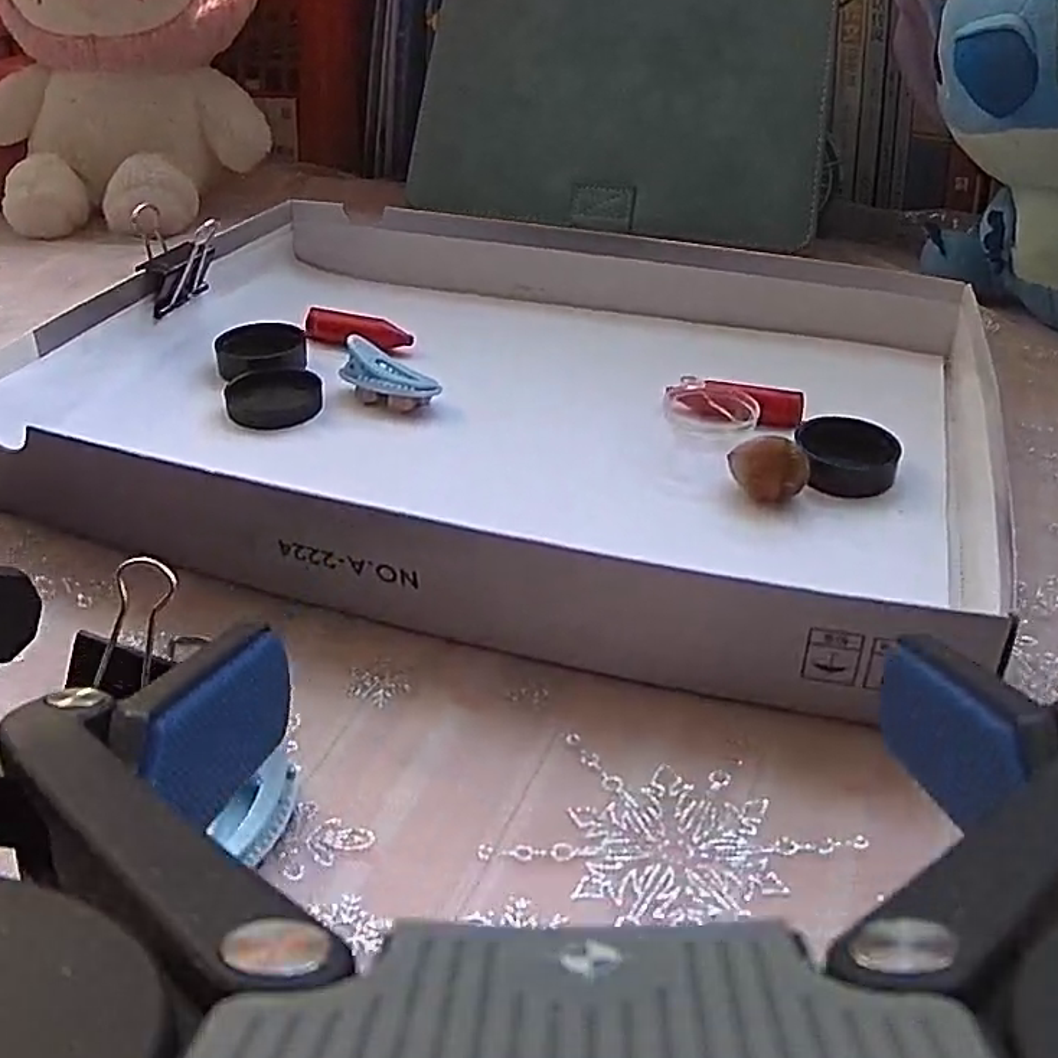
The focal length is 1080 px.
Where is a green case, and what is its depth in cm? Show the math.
Pixel: (643, 103)
Edge pixels: (427, 78), (825, 121)
Size in pixels = √((825 - 427)² + (121 - 78)²) = 400 px
Physical size ≈ 21.3 cm
Distance from the camera = focal length · physical size / size in pixels = 1080 · 21.3 / 400 = 57.5 cm
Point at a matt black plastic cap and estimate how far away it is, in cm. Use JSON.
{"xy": [265, 402], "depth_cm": 35.2}
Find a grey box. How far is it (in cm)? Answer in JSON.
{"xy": [698, 597], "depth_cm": 22.5}
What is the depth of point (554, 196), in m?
0.543
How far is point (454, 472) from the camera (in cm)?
32.1
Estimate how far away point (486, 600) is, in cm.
24.1
